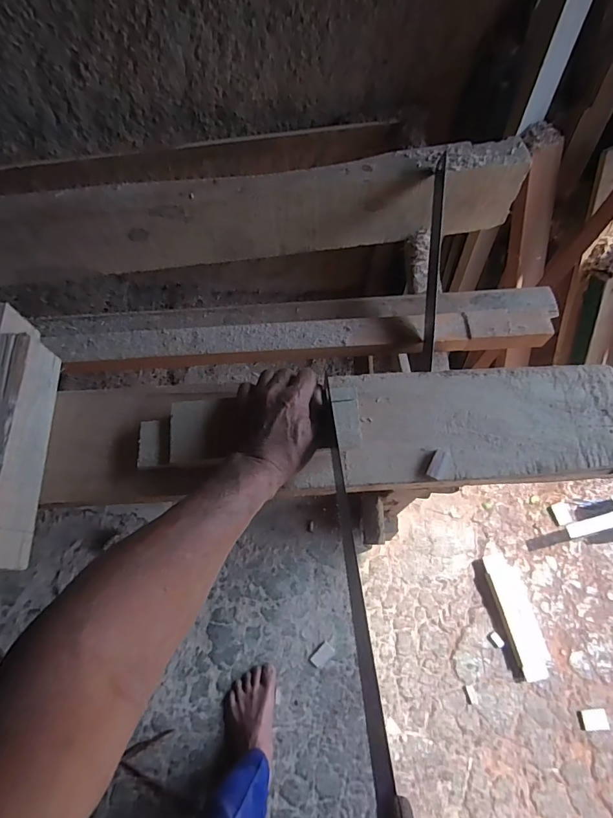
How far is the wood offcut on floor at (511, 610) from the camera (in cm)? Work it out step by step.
Edges: (495, 552), (542, 680)
Physical size ≈ 33.6 cm
Size in the image = sqrt((542 - 495)^2 + (680 - 552)^2) = 136 px
Focal length ≈ 430 px
Depth = focal length * physical size / size in the image = 430 * 33.6 / 136 = 106.2 cm
